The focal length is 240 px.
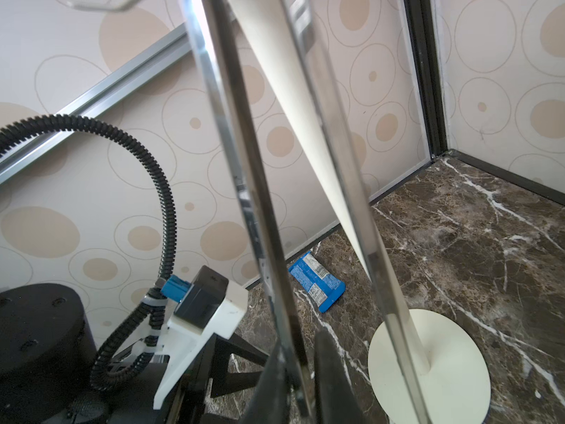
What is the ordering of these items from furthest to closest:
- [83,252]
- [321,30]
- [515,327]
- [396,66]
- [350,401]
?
1. [83,252]
2. [396,66]
3. [321,30]
4. [515,327]
5. [350,401]

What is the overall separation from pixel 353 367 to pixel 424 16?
56.0 centimetres

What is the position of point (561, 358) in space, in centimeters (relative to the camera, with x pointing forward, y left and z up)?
(23.2, -30.3, -14.8)

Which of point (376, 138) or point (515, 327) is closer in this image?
point (515, 327)

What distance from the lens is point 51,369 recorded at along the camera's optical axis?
148 mm

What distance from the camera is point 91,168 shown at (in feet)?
1.426

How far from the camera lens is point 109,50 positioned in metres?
0.364

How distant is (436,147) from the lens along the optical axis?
543 mm

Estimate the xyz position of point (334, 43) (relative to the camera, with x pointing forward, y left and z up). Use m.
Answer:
(0.420, -0.096, 0.284)

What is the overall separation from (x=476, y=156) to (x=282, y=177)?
42.3cm

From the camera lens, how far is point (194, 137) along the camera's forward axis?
445 mm

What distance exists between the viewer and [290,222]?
0.585 m

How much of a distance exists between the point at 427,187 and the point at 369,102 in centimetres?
20.7

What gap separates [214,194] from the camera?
506 millimetres

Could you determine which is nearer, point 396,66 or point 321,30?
point 321,30

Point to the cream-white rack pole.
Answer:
(294, 110)

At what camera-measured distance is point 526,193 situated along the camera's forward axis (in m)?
0.358

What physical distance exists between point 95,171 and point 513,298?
66.4cm
